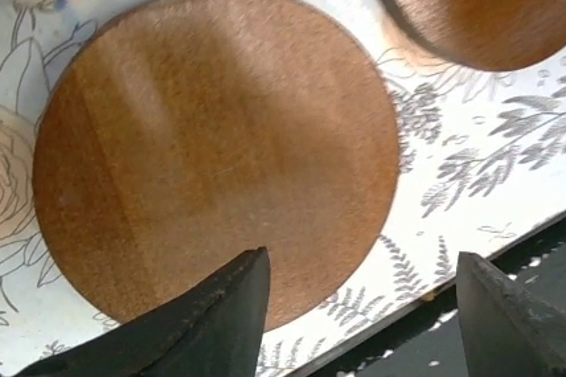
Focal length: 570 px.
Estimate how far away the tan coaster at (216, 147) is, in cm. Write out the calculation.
True span ≈ 10.7 cm
Opposite edges: (36, 147), (398, 163)
Span in the image = √((398 - 36)² + (163 - 147)²) = 362 px
Distance from the camera = focal length × true span / span in the image = 570 × 10.7 / 362 = 16.8 cm
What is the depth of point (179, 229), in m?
0.166
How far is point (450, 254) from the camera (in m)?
0.235
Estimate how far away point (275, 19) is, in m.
0.159
